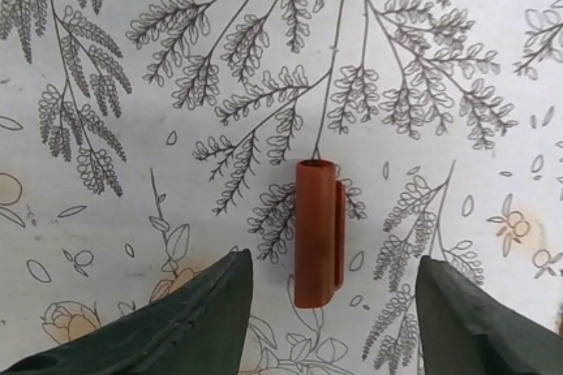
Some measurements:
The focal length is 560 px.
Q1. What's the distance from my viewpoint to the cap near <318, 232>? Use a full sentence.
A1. The camera is separated from the cap near <318, 232> by 0.156 metres.

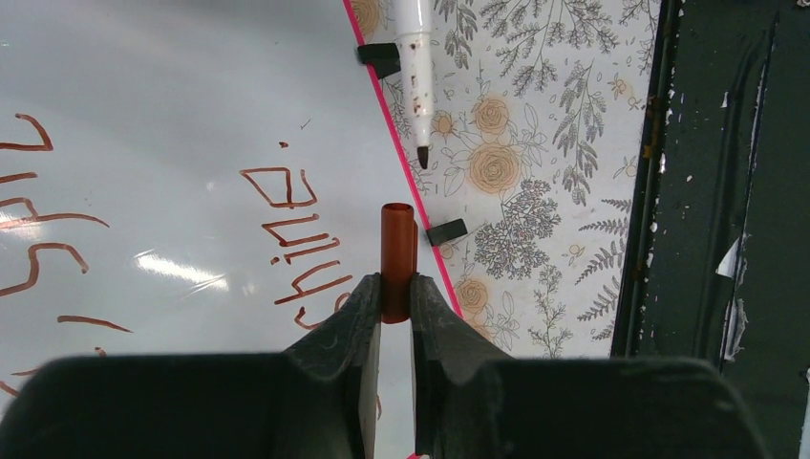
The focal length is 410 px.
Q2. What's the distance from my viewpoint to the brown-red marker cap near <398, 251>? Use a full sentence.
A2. The camera is separated from the brown-red marker cap near <398, 251> by 0.135 metres.

